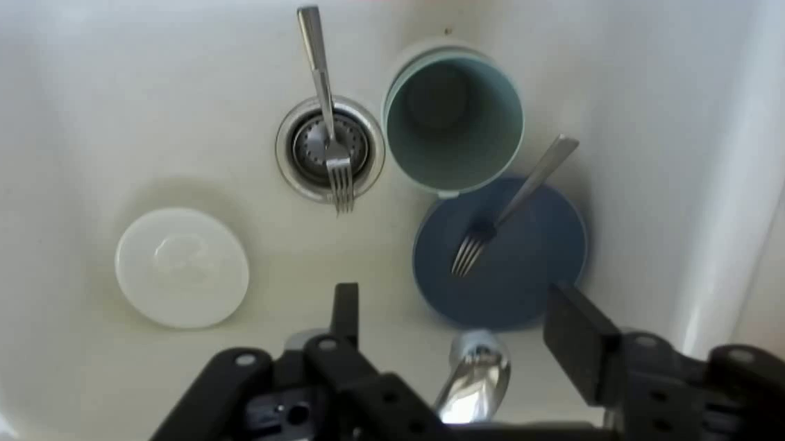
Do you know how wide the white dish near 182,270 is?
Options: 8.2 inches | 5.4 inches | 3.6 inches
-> 5.4 inches
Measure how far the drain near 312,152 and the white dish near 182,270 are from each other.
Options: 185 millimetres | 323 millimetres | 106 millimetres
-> 185 millimetres
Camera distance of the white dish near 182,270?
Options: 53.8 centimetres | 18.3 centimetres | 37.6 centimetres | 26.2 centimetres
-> 53.8 centimetres
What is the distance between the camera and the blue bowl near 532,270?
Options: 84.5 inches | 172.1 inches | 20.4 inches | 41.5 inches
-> 20.4 inches
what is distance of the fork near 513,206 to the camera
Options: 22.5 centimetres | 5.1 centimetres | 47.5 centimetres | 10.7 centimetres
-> 47.5 centimetres
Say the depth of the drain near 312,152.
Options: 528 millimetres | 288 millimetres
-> 528 millimetres
